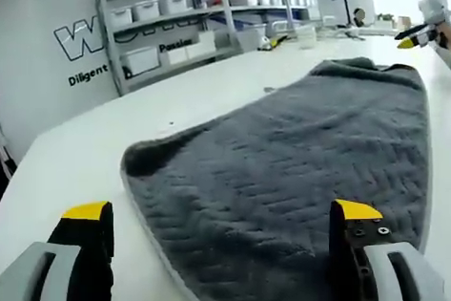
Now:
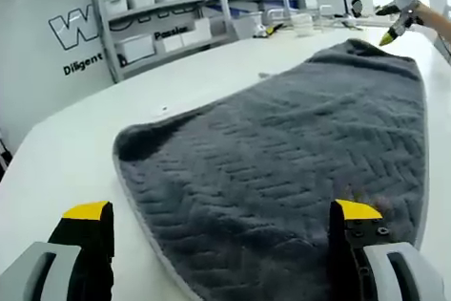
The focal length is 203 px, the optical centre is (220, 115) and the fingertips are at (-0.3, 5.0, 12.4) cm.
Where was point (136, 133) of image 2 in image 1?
[144, 149]
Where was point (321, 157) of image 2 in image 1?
[327, 171]
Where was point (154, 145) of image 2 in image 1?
[162, 161]
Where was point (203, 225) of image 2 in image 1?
[211, 239]
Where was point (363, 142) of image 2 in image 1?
[368, 155]
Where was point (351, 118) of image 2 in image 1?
[355, 131]
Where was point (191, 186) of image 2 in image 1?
[199, 202]
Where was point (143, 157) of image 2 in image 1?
[151, 172]
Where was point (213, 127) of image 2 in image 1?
[220, 143]
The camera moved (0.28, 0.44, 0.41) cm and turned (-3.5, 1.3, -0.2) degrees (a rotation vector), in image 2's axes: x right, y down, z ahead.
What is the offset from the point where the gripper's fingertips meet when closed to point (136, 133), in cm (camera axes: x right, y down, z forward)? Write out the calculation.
In image 1: (144, 149)
Lens distortion: small
Without the rotation = (144, 149) rotated by (3.5, -1.3, 0.2) degrees = (139, 136)
Parallax in x = 139 - 136 = 3 px, too small to triangulate
Estimated depth ≈ 24.0 cm
Right of the camera ≈ -10.5 cm
Down from the camera ≈ 2.2 cm
Offset = (right, down, depth) - fingertips = (-10.5, 2.2, 24.0) - (-0.3, 5.0, 12.4) = (-10.2, -2.8, 11.6) cm
Would closing now pinch that exact spot? no
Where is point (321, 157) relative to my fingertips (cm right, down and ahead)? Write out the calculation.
In image 1: (327, 171)
Lens distortion: too large to triangulate
Estimated depth ≈ 18.5 cm
Right of the camera ≈ 10.4 cm
Down from the camera ≈ 4.2 cm
Offset = (right, down, depth) - fingertips = (10.4, 4.2, 18.5) - (-0.3, 5.0, 12.4) = (10.7, -0.8, 6.1) cm
Would closing now pinch that exact spot? no
